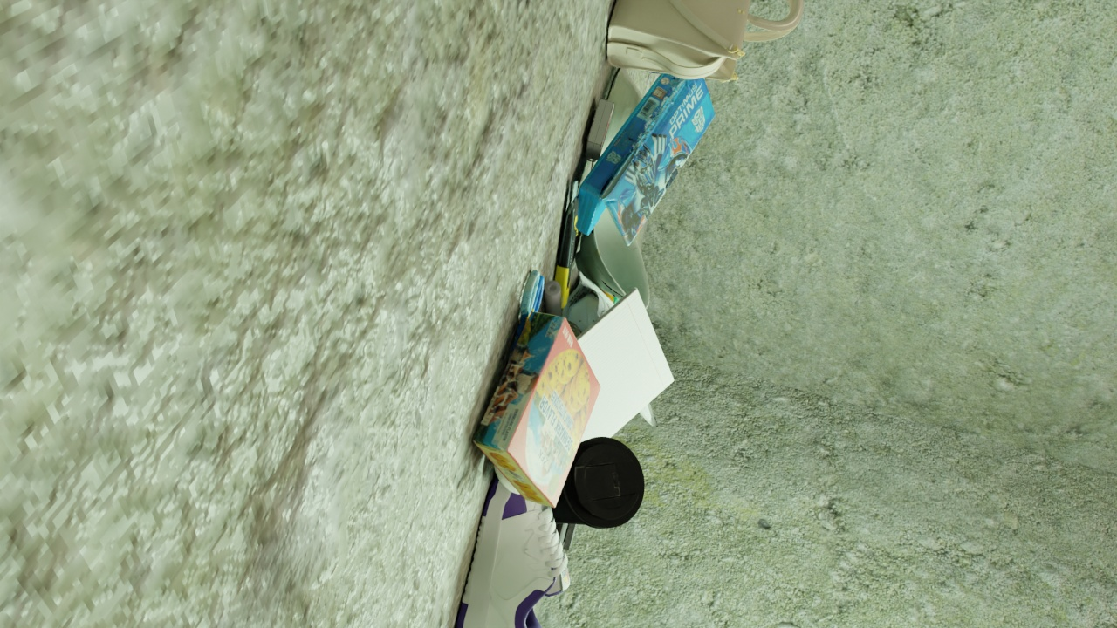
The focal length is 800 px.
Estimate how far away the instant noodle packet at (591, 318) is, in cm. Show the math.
Edges: (567, 304), (656, 425)
True span ≈ 20.7 cm
Span in the image = √((656 − 567)² + (425 − 304)²) = 150 px
Distance = focal length × true span / span in the image = 800 × 20.7 / 150 = 110.4 cm
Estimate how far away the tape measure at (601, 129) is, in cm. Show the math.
Edges: (608, 100), (590, 160)
True span ≈ 7.2 cm
Span in the image = √((608 − 590)² + (160 − 100)²) = 63 px
Distance = focal length × true span / span in the image = 800 × 7.2 / 63 = 91.4 cm
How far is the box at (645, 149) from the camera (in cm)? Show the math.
Edges: (691, 79), (588, 235)
True span ≈ 22.4 cm
Span in the image = √((691 − 588)² + (235 − 79)²) = 187 px
Distance = focal length × true span / span in the image = 800 × 22.4 / 187 = 95.8 cm
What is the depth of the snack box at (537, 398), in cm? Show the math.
Edges: (571, 327), (510, 485)
True span ≈ 16.6 cm
Span in the image = √((571 − 510)² + (485 − 327)²) = 169 px
Distance = focal length × true span / span in the image = 800 × 16.6 / 169 = 78.6 cm
